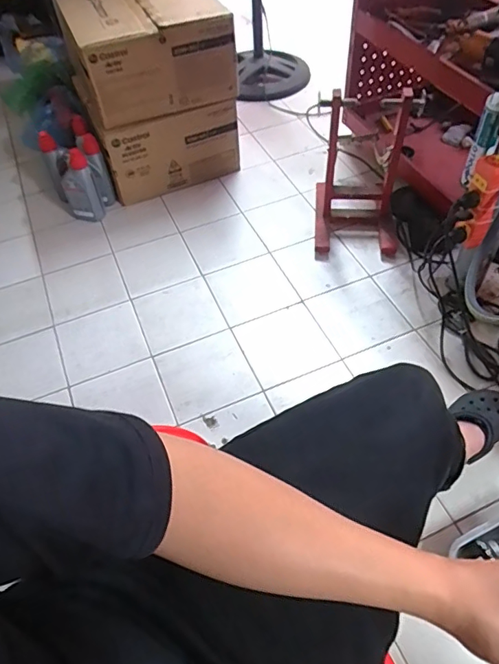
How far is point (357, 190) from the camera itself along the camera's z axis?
1415 millimetres

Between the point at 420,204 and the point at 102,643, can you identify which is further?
the point at 420,204

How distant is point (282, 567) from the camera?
0.327 meters

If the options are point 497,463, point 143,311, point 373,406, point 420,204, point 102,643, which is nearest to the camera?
point 102,643

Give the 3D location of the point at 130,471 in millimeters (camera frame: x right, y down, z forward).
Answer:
(-71, 83, 294)

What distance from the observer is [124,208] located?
5.217ft

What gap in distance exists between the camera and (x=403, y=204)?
1.574 m

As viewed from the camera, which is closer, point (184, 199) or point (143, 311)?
point (143, 311)

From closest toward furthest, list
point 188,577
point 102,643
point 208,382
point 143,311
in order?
point 102,643 < point 188,577 < point 208,382 < point 143,311

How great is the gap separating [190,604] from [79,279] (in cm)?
117.5

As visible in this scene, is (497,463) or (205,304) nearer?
(497,463)

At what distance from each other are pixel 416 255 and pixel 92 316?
90.1cm

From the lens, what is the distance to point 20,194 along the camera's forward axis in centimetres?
175.3

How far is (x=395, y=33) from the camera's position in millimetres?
1584

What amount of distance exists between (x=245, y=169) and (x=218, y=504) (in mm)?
1514

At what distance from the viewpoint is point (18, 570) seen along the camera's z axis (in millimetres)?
259

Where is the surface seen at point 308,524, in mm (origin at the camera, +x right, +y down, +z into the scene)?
(39, 129, 332)

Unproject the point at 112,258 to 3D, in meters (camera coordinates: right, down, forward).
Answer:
(-0.405, -0.218, 1.444)

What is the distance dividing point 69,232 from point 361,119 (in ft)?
3.561

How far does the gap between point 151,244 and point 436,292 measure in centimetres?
82.3

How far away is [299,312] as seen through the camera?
4.181ft

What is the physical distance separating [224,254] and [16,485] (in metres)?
1.203

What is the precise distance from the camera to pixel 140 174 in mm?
1554
